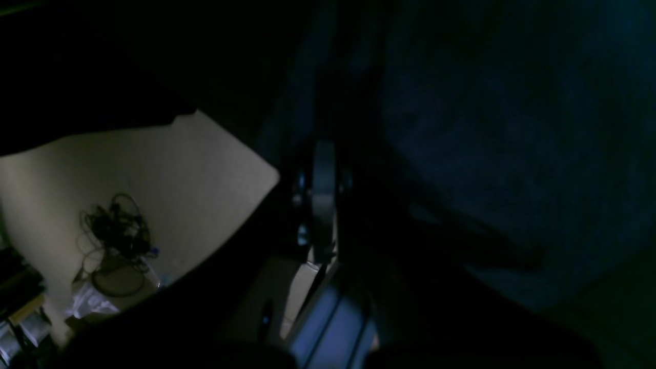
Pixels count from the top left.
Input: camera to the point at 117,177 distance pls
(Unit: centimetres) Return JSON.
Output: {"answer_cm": 166.7}
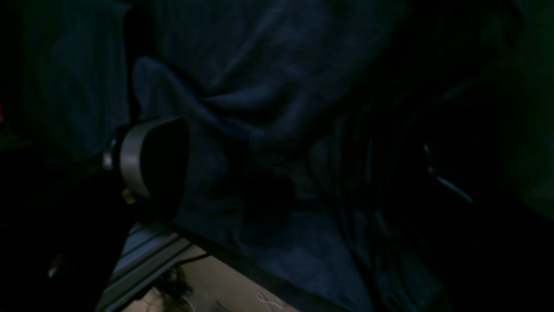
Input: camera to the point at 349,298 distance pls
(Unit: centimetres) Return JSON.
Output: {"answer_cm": 13.9}
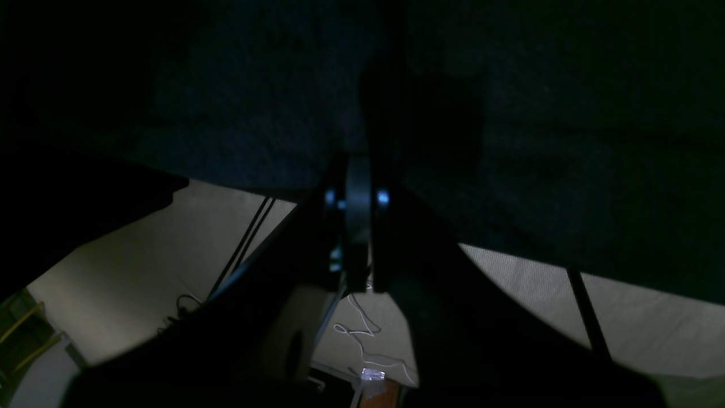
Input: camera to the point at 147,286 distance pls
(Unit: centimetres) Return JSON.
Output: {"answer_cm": 187.5}
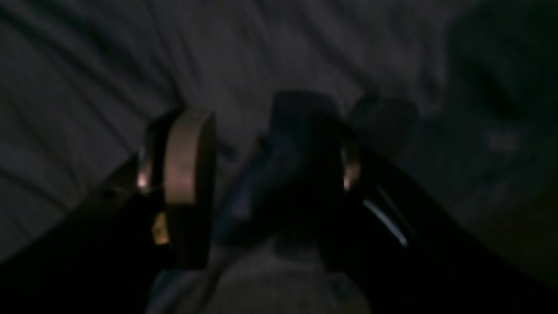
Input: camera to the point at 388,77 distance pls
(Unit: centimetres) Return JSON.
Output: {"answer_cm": 15.0}
